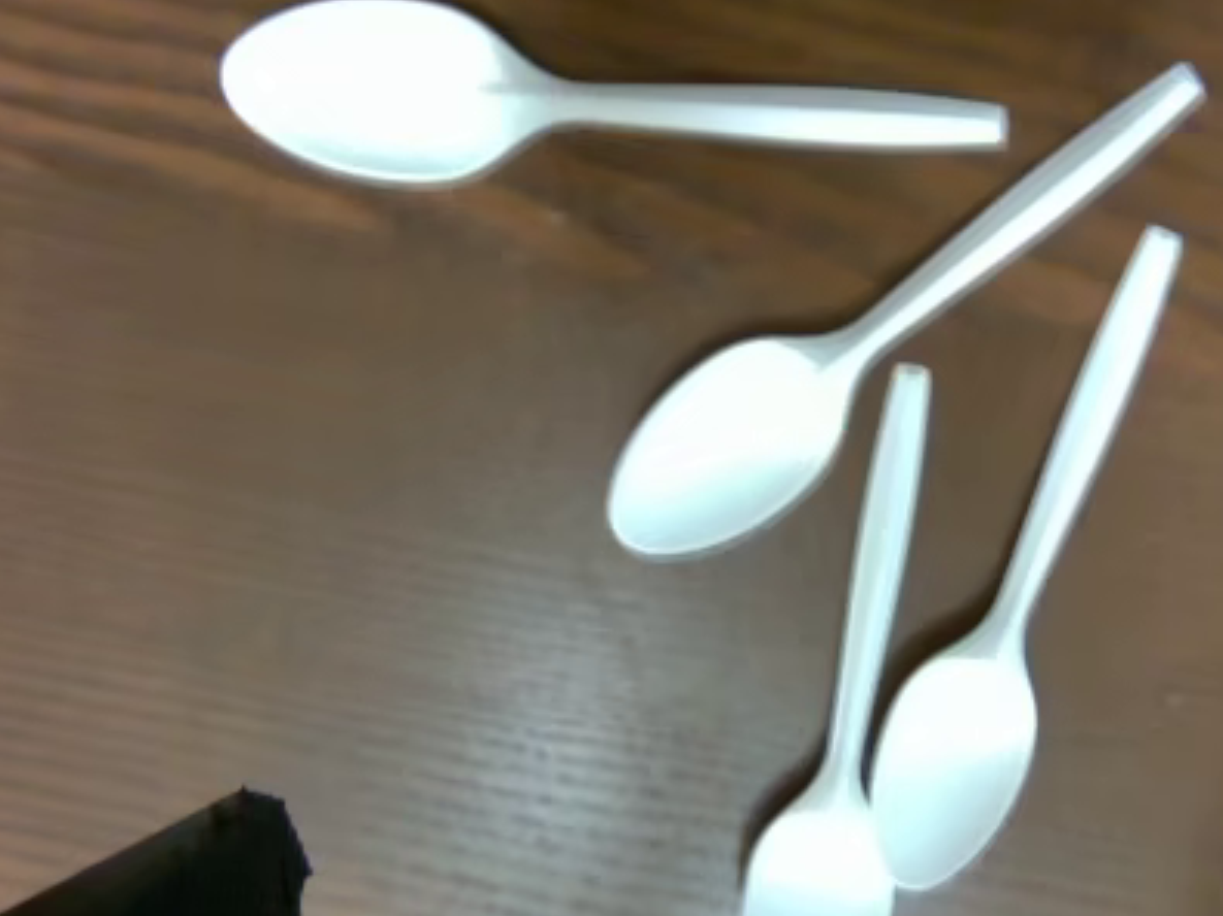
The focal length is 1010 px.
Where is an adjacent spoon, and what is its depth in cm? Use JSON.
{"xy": [373, 85], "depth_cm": 21.4}
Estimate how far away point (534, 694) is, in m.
0.25
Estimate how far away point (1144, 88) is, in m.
0.23
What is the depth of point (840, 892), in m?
0.26
